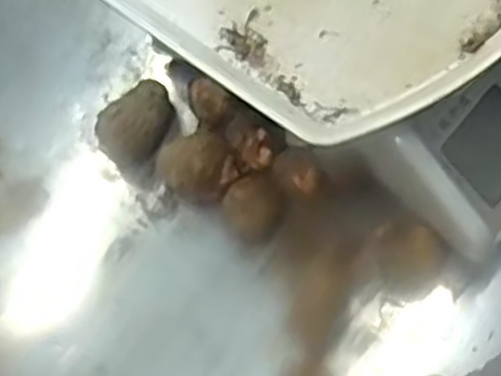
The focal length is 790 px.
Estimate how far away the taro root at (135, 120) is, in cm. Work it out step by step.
Endpoints: (101, 151), (167, 91)
Physical span ≈ 6.2 cm
Span in pixels = √((167 − 101)² + (151 − 91)²) = 89 px
Depth = focal length × physical span ÷ span in pixels = 790 × 6.2 ÷ 89 = 55.0 cm
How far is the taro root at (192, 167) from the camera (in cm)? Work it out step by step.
Endpoints: (199, 128), (199, 206)
Physical span ≈ 5.3 cm
Span in pixels = 206 − 128 = 78 px
Depth = focal length × physical span ÷ span in pixels = 790 × 5.3 ÷ 78 = 53.7 cm
